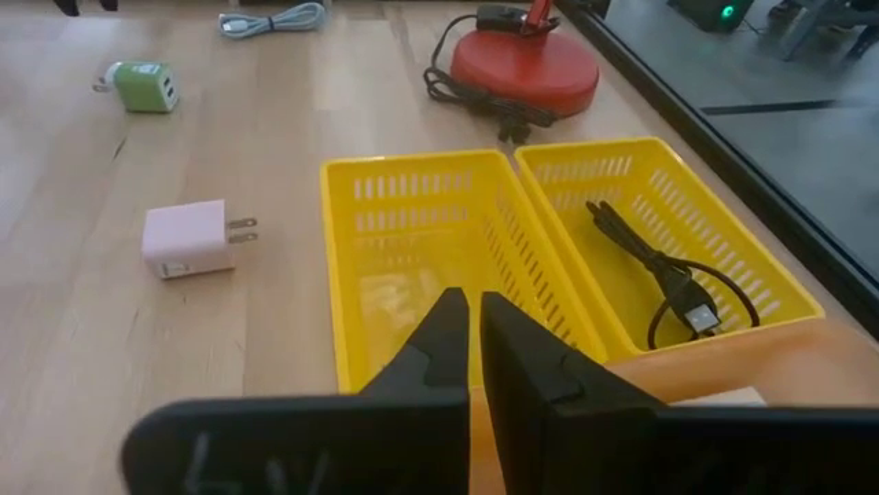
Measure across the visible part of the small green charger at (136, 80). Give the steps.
Real size ~ 3.9 cm
Opposite edges: (136, 62), (136, 112)
Size in pixels = 112 - 62 = 50 px
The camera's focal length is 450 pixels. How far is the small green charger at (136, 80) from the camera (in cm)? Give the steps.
Depth = focal length * real size / size in pixels = 450 * 3.9 / 50 = 35.1 cm
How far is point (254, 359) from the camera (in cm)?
23.8
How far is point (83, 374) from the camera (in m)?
0.222
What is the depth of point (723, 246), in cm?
26.5
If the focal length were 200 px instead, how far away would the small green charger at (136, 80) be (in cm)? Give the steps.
Depth = focal length * real size / size in pixels = 200 * 3.9 / 50 = 15.6 cm
